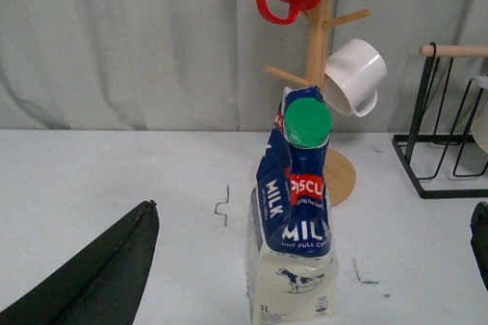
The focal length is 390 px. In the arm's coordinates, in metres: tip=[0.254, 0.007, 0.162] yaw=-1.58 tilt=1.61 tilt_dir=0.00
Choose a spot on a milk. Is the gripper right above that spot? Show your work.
Milk: pixel (291, 224)
Where the gripper would land: below the image
Offset right in the image ≈ 0.008 m
Offset up in the image ≈ 0.116 m
Image right, in the arm's axes = (cos(yaw), sin(yaw)) = (cos(-1.58), sin(-1.58)) = (-0.009, -1.000)
Image up, in the arm's axes = (-sin(yaw), cos(yaw)) = (1.000, -0.009)
Move = offset right × image right + offset up × image up = 0.008 × (-0.009, -1.000) + 0.116 × (1.000, -0.009) = (0.116, -0.009) m
Target = tip + move = (0.254, 0.007) + (0.116, -0.009) = (0.370, -0.002) m
Distance to move = √(0.116² + (-0.009)²) = 0.116 m
Lined up (within 0.02 m)? 0.116 ≥ 0.02, so no
